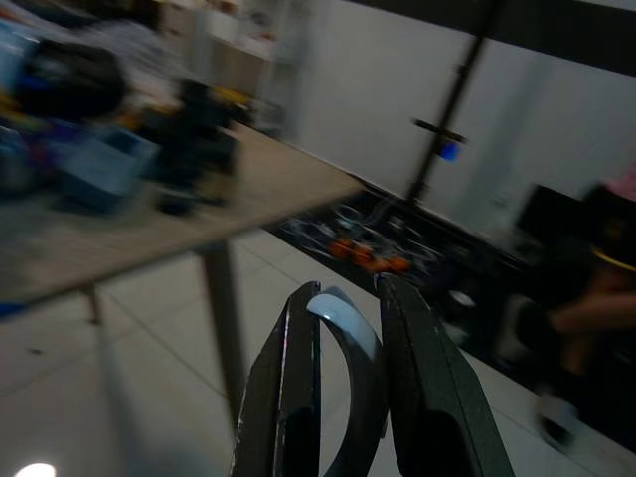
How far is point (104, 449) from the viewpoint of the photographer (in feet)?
2.749

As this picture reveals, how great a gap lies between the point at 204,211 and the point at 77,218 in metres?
0.093

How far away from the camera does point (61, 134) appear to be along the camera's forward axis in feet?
0.999

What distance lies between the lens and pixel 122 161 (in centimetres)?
31.4

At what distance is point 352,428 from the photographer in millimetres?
82

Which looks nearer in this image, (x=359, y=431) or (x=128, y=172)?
(x=359, y=431)

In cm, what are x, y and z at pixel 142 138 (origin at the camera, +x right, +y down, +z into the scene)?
(-15.6, -8.5, 35.9)

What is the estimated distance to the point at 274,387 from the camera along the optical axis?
7.0cm

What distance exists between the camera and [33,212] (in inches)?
10.90

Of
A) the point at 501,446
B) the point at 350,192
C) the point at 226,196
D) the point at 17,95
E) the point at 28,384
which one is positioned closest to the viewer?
the point at 501,446

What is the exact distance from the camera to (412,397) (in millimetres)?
68

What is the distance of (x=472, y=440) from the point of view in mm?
62

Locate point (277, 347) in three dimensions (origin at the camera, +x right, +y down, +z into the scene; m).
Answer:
(-0.008, 0.022, 0.078)

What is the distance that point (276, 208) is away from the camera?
380 mm

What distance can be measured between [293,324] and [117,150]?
296 millimetres

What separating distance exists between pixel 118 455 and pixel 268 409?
965 mm

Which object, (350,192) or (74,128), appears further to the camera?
(350,192)

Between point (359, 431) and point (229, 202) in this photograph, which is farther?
point (229, 202)

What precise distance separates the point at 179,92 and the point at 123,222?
15.0 cm

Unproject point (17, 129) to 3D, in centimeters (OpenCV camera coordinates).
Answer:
(-20.6, -7.1, 27.6)

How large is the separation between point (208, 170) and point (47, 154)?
12.9 cm

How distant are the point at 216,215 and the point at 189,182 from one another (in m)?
0.053

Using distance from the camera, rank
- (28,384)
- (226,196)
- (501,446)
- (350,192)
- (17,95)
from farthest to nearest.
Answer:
(28,384) > (350,192) > (226,196) > (17,95) > (501,446)
